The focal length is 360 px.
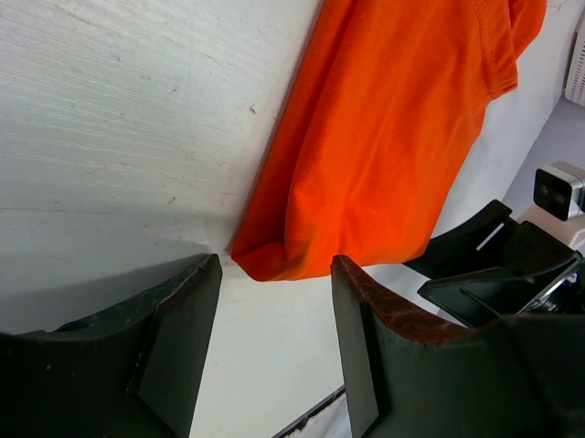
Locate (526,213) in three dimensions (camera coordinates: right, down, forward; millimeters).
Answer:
(238, -9, 351)

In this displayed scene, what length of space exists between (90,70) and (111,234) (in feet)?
0.159

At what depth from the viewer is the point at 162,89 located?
102 millimetres

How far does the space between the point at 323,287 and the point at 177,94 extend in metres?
0.177

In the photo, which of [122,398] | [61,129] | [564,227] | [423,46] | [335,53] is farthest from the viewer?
[564,227]

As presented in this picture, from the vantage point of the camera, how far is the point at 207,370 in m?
0.190

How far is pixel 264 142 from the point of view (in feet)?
0.467

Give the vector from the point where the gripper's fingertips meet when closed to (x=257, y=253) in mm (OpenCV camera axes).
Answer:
(-7, -3, 7)

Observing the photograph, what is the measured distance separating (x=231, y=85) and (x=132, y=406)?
0.096m

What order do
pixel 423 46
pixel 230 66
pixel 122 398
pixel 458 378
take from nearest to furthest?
pixel 458 378
pixel 122 398
pixel 230 66
pixel 423 46

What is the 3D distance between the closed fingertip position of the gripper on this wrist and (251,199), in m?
0.028

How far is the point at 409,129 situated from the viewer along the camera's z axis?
0.670 ft

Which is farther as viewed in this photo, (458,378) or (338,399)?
(338,399)

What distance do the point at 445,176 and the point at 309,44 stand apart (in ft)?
0.646

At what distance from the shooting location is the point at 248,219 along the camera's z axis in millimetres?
153

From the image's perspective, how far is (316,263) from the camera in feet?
0.594

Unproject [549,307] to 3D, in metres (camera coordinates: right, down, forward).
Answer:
(0.238, 0.077, 0.320)

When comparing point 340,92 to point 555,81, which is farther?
point 555,81

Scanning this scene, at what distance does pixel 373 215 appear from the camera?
21.6cm

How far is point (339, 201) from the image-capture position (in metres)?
0.178

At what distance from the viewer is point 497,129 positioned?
410mm

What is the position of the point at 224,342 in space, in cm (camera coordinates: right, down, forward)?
(-3.3, 6.4, 19.0)

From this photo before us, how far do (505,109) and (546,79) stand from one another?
15.2cm

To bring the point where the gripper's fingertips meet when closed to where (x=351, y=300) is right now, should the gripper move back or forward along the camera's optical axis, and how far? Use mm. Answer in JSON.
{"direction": "back", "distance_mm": 51}

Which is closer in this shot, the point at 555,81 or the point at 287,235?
the point at 287,235

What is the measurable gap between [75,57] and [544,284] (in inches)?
13.50

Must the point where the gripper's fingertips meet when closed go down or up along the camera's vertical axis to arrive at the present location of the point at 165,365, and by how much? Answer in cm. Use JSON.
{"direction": "down", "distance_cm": 1.8}
